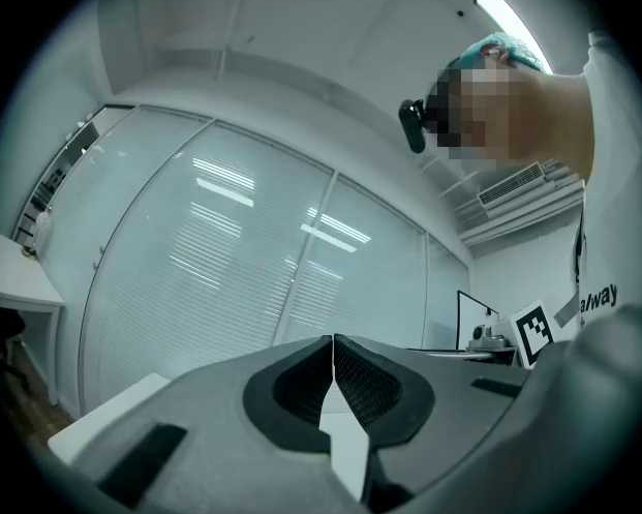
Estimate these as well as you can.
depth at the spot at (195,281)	63.7 centimeters.
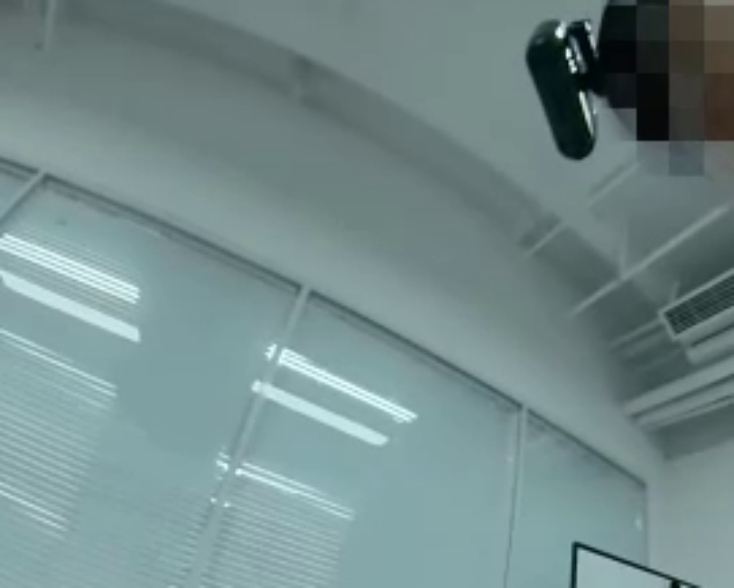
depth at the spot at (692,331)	187.8 centimeters.
